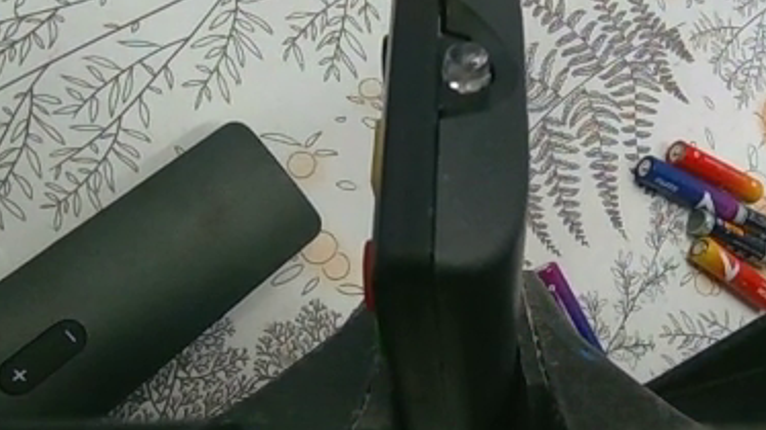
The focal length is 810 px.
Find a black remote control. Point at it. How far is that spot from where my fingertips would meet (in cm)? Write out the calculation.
Where the fingertips would meet: at (466, 285), depth ≈ 14.9 cm
Black remote control: at (82, 324), depth ≈ 18.0 cm
Forward = object depth - fingertip depth = 18.0 - 14.9 = 3.1 cm
Right of the fingertips ≈ -8.7 cm
Down from the fingertips ≈ 1.3 cm
Total distance = √(forward² + right² + down²) = √(3.1² + (-8.7)² + 1.3²) = 9.3 cm
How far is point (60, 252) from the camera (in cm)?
18.1
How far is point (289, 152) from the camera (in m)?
0.228
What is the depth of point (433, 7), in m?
0.081
